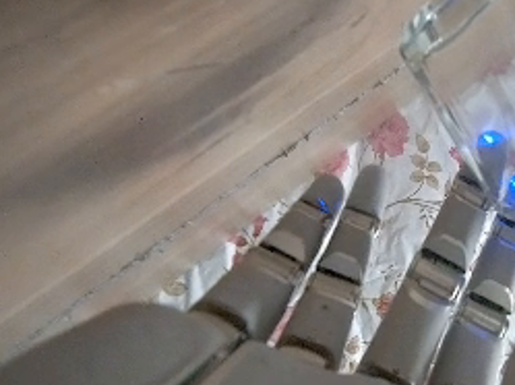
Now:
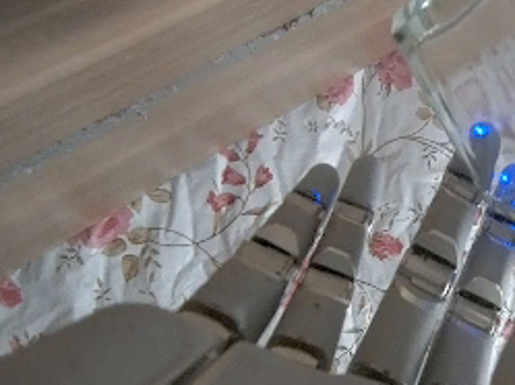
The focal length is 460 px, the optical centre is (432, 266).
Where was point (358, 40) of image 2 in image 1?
[351, 129]
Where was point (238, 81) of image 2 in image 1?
[245, 196]
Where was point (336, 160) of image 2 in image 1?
hidden
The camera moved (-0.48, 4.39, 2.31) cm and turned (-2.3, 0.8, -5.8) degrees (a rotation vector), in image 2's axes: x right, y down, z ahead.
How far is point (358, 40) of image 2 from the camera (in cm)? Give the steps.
Match in image 1: (351, 129)
Lens distortion: small, but non-square pixels can throw off triangulation
Estimated depth ≈ 44.0 cm
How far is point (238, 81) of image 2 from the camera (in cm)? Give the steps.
Match in image 1: (245, 196)
Lens distortion: small, but non-square pixels can throw off triangulation
Estimated depth ≈ 33.5 cm
